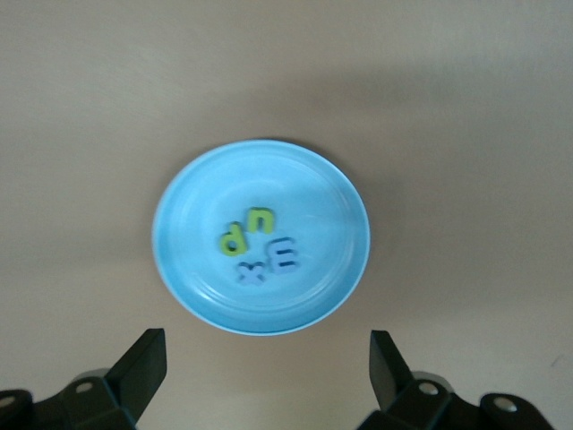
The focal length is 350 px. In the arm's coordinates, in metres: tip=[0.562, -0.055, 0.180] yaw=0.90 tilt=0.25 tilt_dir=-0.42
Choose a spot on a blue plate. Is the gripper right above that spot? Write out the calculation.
Blue plate: pixel (261, 232)
Going straight down, the gripper lands at: (266, 224)
Offset right in the image ≈ -0.004 m
Offset up in the image ≈ -0.011 m
Image right, in the arm's axes = (cos(yaw), sin(yaw)) = (cos(0.90), sin(0.90)) = (0.622, 0.783)
Image up, in the arm's axes = (-sin(yaw), cos(yaw)) = (-0.783, 0.622)
Move = offset right · image right + offset up · image up = -0.004 · (0.622, 0.783) + (-0.011) · (-0.783, 0.622) = (0.006, -0.010) m
Goal = tip + move = (0.562, -0.055) + (0.006, -0.010) = (0.568, -0.065) m
Length of the move = √(0.006² + (-0.010)²) = 0.012 m
Lined up (within 0.02 m)? 0.012 < 0.02, so yes
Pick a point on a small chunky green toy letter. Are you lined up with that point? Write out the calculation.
Small chunky green toy letter: pixel (234, 245)
Going straight down, the gripper lands at: (266, 224)
Offset right in the image ≈ -0.033 m
Offset up in the image ≈ -0.023 m
Image right, in the arm's axes = (cos(yaw), sin(yaw)) = (cos(0.90), sin(0.90)) = (0.622, 0.783)
Image up, in the arm's axes = (-sin(yaw), cos(yaw)) = (-0.783, 0.622)
Move = offset right · image right + offset up · image up = -0.033 · (0.622, 0.783) + (-0.023) · (-0.783, 0.622) = (-0.003, -0.040) m
Goal = tip + move = (0.562, -0.055) + (-0.003, -0.040) = (0.559, -0.095) m
Length of the move = √((-0.003)² + (-0.040)²) = 0.040 m
Lined up (within 0.02 m)? 0.040 ≥ 0.02, so no
